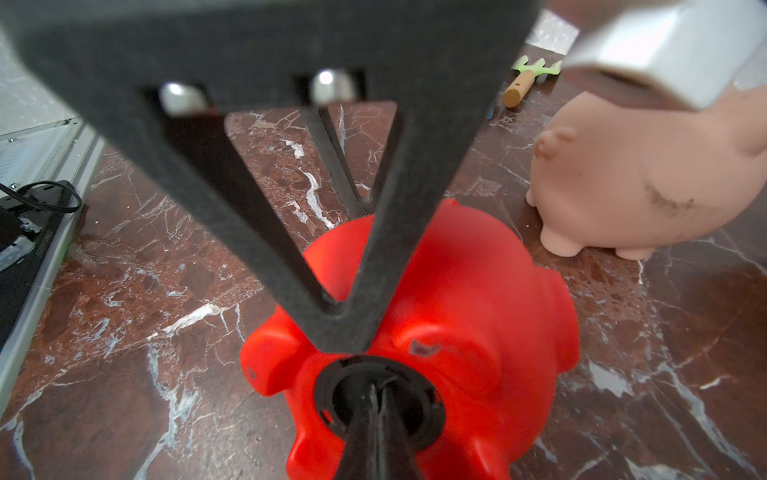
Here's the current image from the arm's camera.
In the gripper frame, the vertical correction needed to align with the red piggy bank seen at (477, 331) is 3.6 centimetres up.
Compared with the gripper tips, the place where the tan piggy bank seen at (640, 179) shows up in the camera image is higher.
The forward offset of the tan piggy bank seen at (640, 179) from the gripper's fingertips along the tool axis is 8.5 centimetres.
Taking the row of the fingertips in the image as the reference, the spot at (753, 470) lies below it.
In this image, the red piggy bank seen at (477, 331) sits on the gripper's right.
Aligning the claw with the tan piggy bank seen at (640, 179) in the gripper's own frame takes 14.4 centimetres right and 5.1 centimetres up.
